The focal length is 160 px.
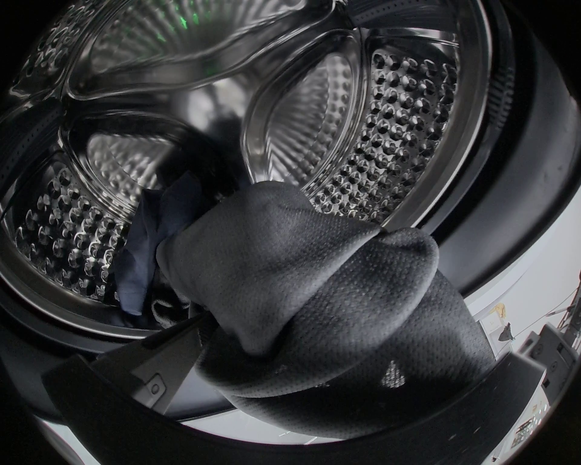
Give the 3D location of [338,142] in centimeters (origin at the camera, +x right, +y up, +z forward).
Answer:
(10.3, 19.2, 30.4)

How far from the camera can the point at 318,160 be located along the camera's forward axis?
1.071ft

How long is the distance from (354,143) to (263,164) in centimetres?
19.3

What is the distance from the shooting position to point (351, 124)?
27.2 cm

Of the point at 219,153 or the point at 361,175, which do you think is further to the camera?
the point at 361,175

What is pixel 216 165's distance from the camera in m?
0.210

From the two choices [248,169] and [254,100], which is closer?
[254,100]

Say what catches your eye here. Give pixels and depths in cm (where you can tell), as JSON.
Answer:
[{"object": "drum", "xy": [400, 122], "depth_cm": 18.3}, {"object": "blue cloth", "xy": [152, 241]}, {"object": "garment", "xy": [315, 302]}]

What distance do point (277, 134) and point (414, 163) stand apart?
215 mm

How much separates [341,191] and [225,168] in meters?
0.228

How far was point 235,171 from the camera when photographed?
0.228 m

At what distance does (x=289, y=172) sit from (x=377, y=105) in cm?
21.1

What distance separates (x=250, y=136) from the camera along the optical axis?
197mm

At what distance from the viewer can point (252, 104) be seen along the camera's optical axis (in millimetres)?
161

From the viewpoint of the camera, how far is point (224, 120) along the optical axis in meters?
0.165

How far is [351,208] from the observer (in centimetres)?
29.6

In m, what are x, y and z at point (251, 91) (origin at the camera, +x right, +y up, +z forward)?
(-0.048, 0.170, 0.148)
